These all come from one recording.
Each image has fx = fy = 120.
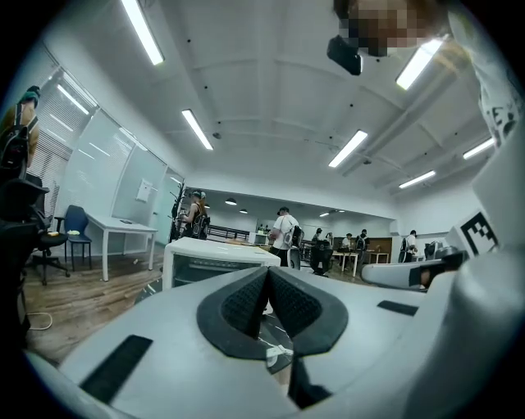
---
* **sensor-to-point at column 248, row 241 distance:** 2.74 metres
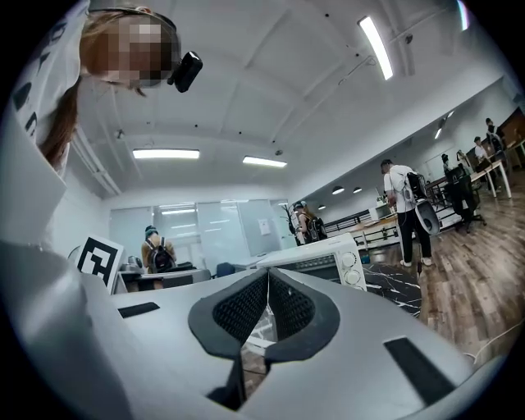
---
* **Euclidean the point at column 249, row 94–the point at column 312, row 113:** 1.58 metres
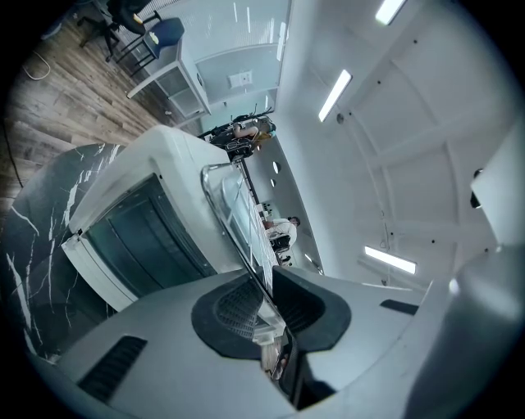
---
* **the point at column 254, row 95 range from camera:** 2.44 metres
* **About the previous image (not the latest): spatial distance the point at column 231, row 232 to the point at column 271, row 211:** 1.50 metres
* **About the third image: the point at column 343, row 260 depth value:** 3.30 metres
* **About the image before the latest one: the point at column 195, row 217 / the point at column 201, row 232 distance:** 0.44 metres
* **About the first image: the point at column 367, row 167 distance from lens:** 3.26 metres
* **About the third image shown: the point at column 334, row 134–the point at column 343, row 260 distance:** 3.70 metres
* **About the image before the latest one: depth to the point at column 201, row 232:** 2.75 metres
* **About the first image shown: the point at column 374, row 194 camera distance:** 3.69 metres
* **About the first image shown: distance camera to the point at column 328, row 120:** 2.35 metres
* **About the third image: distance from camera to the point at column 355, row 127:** 2.23 metres
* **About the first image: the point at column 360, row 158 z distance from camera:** 2.97 metres
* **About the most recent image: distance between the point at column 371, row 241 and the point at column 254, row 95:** 4.89 metres
